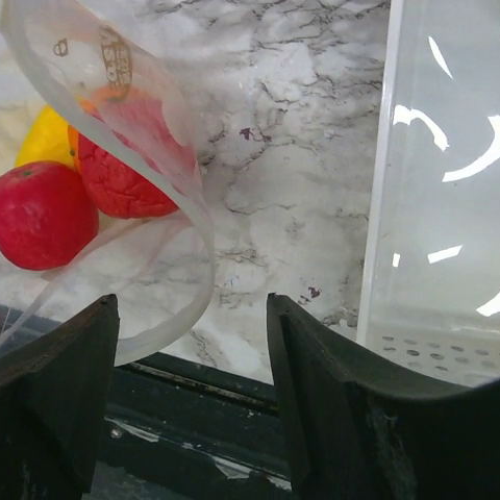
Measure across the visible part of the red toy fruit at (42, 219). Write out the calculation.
Physical span ≈ 7.1 cm
Endpoints: (17, 167), (64, 264)
Span in pixels = √((64 - 17)² + (264 - 167)²) = 108 px
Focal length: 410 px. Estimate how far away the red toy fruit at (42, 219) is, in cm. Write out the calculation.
Depth = focal length × physical span / span in pixels = 410 × 7.1 / 108 = 27.0 cm
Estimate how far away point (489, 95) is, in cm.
25.5
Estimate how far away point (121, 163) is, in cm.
20.3
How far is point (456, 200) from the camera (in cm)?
27.5
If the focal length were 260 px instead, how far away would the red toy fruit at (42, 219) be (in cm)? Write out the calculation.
Depth = focal length × physical span / span in pixels = 260 × 7.1 / 108 = 17.1 cm
